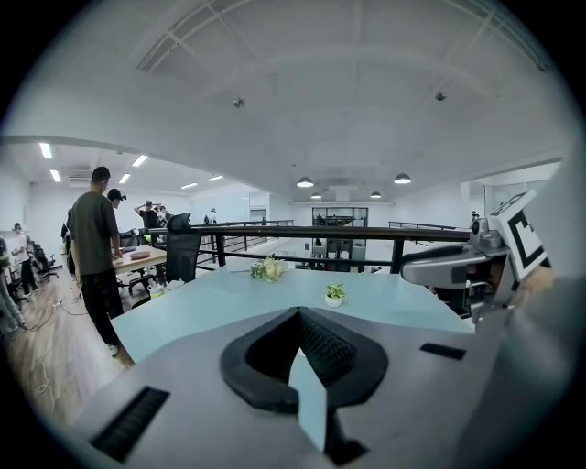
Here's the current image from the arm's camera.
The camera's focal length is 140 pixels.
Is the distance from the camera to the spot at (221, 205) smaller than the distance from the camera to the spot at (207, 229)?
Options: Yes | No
No

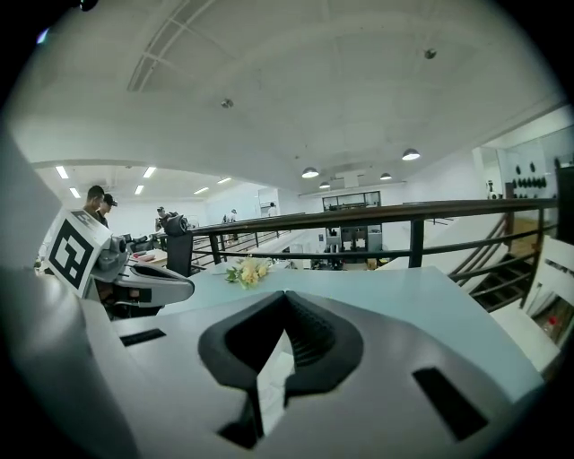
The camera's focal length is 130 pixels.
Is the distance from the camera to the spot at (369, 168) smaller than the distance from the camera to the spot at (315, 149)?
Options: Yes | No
No

